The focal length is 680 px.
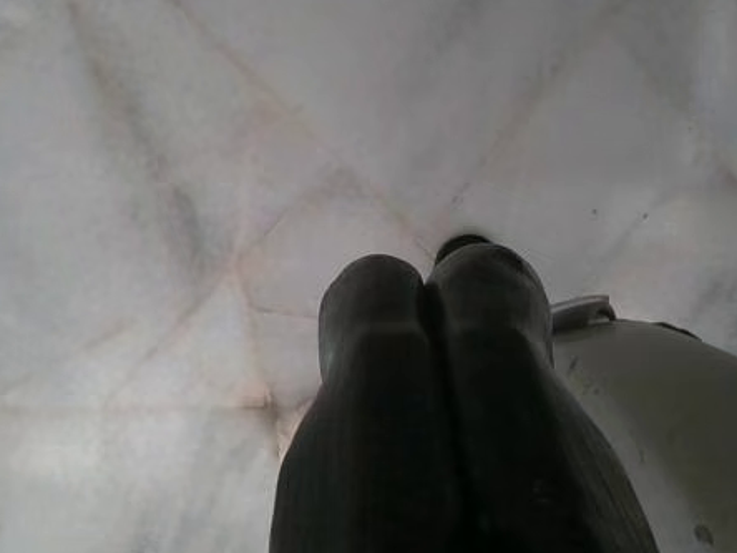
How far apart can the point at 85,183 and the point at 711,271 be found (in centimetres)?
58.2

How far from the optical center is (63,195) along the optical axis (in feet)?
2.095

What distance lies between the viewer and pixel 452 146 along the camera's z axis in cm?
61.2

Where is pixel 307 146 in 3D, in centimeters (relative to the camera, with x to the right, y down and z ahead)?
(-5.5, -11.8, 61.8)

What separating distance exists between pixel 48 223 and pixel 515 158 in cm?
43.8

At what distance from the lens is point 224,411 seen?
25.53 inches

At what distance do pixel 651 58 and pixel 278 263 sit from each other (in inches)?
15.09

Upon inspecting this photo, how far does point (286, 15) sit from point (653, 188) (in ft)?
1.200

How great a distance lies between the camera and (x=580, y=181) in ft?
2.004

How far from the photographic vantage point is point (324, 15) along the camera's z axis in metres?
0.609

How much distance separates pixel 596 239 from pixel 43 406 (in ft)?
1.787

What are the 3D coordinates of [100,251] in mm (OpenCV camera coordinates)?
(-251, -23, 641)

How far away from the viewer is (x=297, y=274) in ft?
2.065

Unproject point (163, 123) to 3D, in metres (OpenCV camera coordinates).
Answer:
(-0.188, -0.140, 0.625)

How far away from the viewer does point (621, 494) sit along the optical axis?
0.064 metres

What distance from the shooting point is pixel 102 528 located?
0.670 m

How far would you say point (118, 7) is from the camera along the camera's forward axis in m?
0.620

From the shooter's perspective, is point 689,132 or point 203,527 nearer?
point 689,132

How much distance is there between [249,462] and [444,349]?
61.6cm
